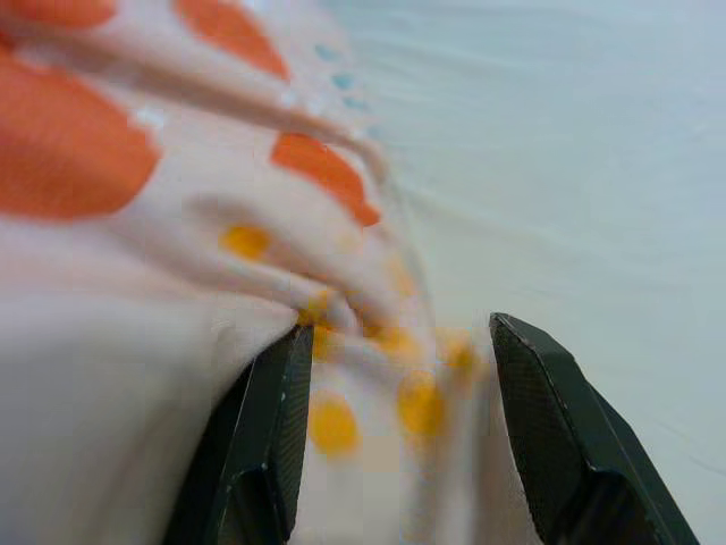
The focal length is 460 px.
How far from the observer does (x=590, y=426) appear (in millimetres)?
73

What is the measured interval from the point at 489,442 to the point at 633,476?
0.136ft

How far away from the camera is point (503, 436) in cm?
10.5

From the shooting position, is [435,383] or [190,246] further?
[435,383]

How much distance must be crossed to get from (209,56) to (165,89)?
0.014 m

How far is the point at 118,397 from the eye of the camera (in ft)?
0.235

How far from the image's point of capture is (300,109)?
128 millimetres

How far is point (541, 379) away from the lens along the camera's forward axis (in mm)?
83

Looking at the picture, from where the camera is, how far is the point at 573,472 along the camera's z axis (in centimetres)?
7.1

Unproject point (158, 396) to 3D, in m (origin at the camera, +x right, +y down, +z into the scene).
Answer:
(-0.033, 0.020, 0.074)

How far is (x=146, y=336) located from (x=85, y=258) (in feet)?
0.056

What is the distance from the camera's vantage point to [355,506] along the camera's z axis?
0.102 m

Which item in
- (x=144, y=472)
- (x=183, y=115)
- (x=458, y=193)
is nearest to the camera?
(x=144, y=472)

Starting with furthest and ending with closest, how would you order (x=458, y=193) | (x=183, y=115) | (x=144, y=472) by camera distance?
(x=458, y=193) → (x=183, y=115) → (x=144, y=472)

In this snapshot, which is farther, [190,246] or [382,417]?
[382,417]

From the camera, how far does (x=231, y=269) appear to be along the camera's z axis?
90 millimetres

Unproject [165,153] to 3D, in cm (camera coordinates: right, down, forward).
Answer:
(-3.8, -2.3, 9.0)

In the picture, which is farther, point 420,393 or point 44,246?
point 420,393

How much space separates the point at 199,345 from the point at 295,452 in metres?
0.025

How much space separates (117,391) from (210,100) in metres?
0.067

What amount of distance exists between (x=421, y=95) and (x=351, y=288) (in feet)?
0.887

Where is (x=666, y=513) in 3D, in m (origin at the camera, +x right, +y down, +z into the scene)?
(0.042, 0.034, 0.064)

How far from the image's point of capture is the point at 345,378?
4.25 inches
